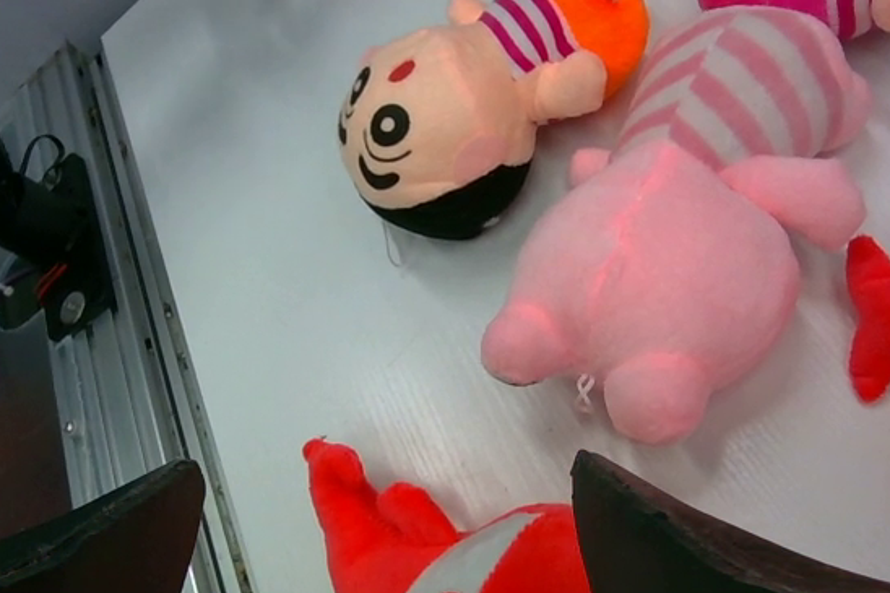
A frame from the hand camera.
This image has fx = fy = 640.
Q1. To push the red shark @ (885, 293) off the nearer of the photo's left and right edges, which side of it do I poke, left or right?
A1. left

Q2. If this photo were rotated 180 degrees, would the pink animal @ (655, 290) end up to the right or left of the red shark?
A2. right

Q3. When the gripper slides sideways to push the pink animal, which side of the gripper trails, right or left, from the camera's view?
A3. left

